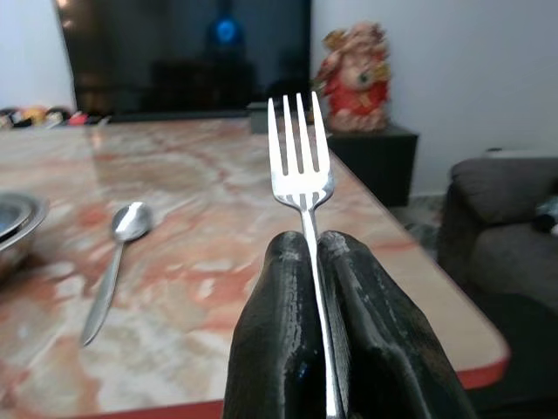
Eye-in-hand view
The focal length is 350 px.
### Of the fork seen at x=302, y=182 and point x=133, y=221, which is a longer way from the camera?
point x=133, y=221

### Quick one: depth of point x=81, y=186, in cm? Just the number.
50.5

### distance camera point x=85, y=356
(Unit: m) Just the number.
0.220

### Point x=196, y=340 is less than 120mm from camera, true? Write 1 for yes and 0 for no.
0

